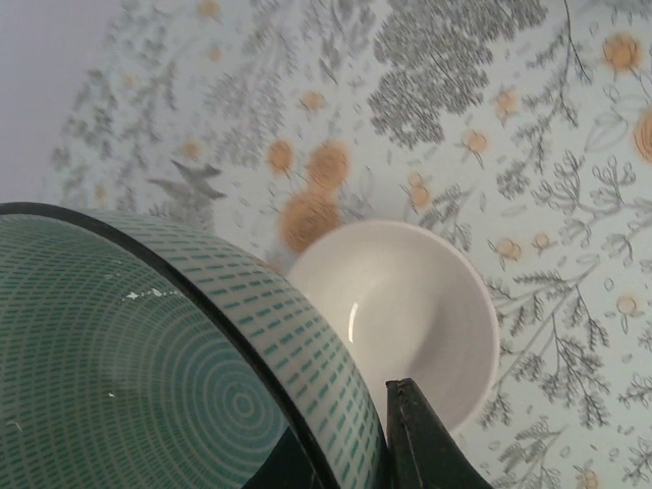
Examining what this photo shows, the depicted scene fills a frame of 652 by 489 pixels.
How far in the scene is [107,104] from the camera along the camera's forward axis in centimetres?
39.1

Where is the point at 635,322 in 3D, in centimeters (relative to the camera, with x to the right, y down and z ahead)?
(16.4, 4.2, 22.2)

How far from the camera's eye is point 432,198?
0.272 m

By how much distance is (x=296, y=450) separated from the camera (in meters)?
0.062

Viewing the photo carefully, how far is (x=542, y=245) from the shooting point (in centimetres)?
24.4

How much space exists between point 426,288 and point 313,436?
20.0cm

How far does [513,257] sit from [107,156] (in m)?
0.334

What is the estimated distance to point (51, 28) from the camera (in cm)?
36.6

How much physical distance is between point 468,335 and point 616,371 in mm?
82

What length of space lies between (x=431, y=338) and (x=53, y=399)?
0.190 metres

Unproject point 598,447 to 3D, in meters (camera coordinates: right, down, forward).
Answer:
(0.145, 0.108, 0.223)

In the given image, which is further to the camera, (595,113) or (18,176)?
(18,176)

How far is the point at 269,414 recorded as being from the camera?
0.124 m

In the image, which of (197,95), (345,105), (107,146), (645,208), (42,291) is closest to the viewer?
(42,291)

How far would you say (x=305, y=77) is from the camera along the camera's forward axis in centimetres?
31.6

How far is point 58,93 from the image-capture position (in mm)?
393

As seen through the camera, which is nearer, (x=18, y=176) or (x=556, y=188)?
(x=556, y=188)

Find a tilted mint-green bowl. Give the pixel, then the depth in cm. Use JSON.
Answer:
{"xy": [126, 356], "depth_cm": 12.9}
